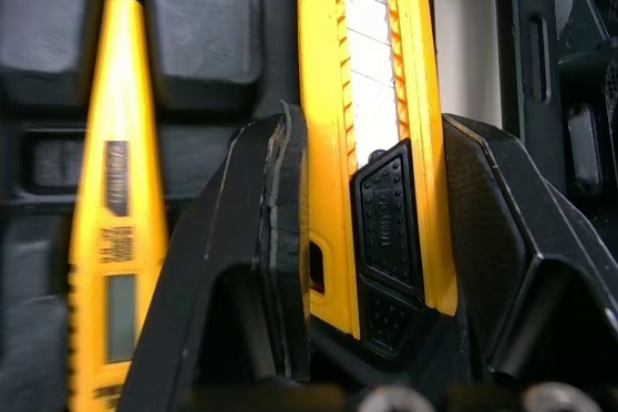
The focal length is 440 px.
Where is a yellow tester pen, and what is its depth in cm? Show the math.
Position in the image: (111, 224)
Opposite edges: (81, 174), (158, 183)
Apparent size = √((158 − 81)² + (183 − 174)²) = 78 px
Actual size ≈ 1.5 cm
Depth = focal length × actual size ÷ apparent size = 440 × 1.5 ÷ 78 = 8.5 cm
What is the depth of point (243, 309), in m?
0.061
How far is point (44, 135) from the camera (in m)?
0.091
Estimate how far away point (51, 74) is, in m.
0.085
